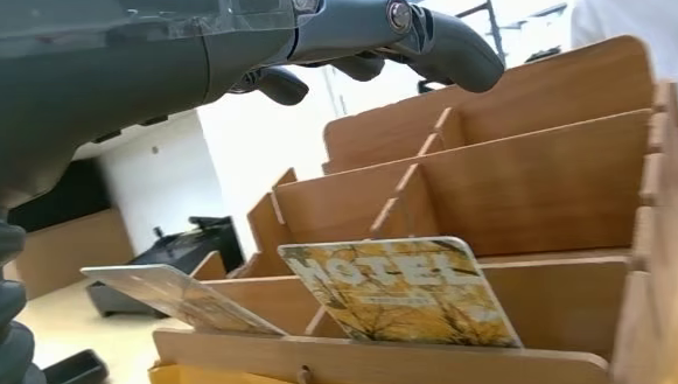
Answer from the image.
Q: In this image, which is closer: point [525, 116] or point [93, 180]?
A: point [525, 116]
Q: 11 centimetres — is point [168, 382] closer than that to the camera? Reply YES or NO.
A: NO
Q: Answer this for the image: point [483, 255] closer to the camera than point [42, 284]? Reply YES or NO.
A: YES
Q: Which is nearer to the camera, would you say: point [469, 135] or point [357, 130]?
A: point [469, 135]
